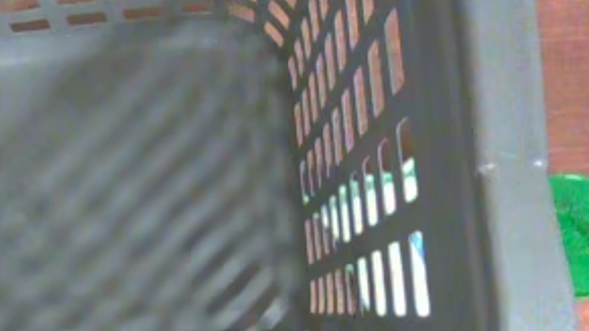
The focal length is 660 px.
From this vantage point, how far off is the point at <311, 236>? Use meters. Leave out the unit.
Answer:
0.384
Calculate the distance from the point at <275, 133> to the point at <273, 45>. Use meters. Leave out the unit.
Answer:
0.056
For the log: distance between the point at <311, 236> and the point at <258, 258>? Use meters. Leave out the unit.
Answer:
0.042
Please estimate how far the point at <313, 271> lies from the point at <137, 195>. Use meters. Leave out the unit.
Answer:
0.123
